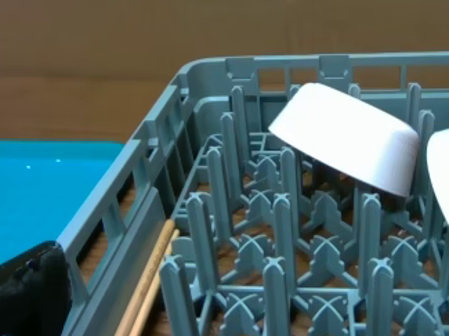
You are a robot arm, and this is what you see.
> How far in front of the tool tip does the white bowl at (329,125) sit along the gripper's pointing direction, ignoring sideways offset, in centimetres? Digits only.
20.3
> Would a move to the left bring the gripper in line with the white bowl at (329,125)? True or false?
false
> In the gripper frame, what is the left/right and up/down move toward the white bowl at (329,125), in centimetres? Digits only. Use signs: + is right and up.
(3.2, -7.1)
